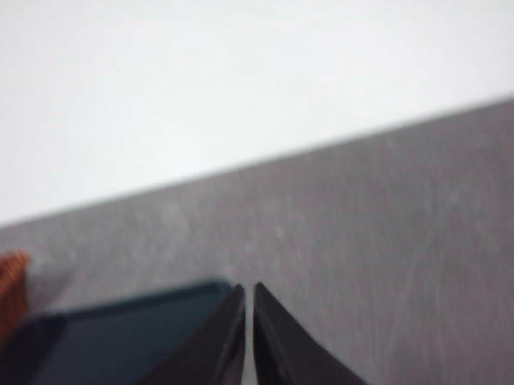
Q: how far is the dark tray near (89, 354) in front of gripper along the direction its pointing
(in cm)
A: 20.1 centimetres along the approach axis.
Q: Relative to the gripper, how far over to the left or right is the dark tray (cm)?
A: My estimate is 15.7 centimetres left.
